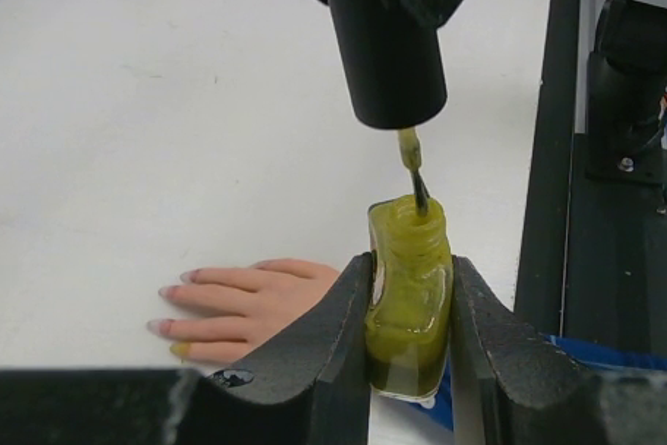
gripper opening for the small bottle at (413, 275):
0.016 meters
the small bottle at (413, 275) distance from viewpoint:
0.120 meters
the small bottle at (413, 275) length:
0.045 meters
